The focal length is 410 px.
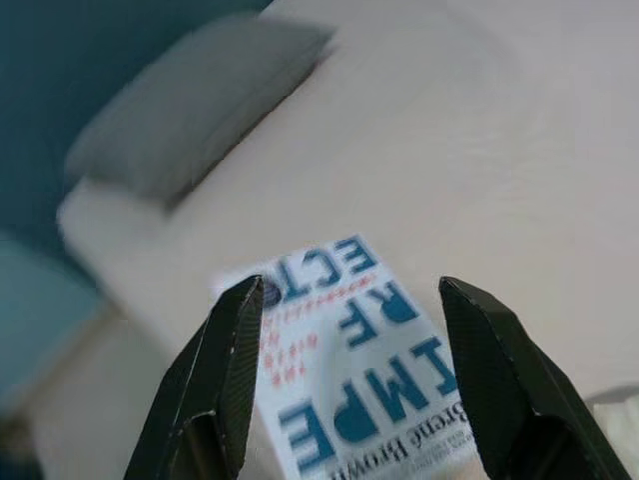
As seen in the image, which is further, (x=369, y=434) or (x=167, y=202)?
(x=167, y=202)

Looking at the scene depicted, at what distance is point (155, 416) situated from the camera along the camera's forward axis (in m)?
0.069

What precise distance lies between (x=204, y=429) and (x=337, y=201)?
391 millimetres

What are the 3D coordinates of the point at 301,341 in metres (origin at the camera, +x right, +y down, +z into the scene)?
(-0.015, 0.072, 0.297)

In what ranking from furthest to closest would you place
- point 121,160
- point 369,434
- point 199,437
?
point 121,160 > point 369,434 > point 199,437

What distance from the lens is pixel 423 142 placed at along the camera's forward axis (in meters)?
0.449

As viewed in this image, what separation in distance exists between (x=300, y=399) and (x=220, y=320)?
0.200 metres

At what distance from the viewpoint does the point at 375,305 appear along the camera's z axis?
313 millimetres

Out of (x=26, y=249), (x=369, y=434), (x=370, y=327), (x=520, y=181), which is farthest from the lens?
(x=26, y=249)

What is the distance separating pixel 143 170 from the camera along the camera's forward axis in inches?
19.79

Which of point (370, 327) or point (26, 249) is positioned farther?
point (26, 249)

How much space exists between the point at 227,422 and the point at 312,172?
17.50 inches

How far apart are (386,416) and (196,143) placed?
43.0 cm

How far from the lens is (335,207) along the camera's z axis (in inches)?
17.63

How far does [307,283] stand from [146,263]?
29.3 centimetres

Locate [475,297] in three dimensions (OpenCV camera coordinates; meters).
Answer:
(0.036, 0.013, 0.097)

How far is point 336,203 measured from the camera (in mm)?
450

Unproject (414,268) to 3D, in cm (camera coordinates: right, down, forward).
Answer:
(7.6, 2.3, 33.9)

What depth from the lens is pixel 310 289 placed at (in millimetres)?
328

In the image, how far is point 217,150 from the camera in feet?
1.898

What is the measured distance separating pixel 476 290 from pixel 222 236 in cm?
43.1

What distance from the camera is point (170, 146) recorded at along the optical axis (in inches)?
20.61

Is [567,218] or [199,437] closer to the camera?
[199,437]
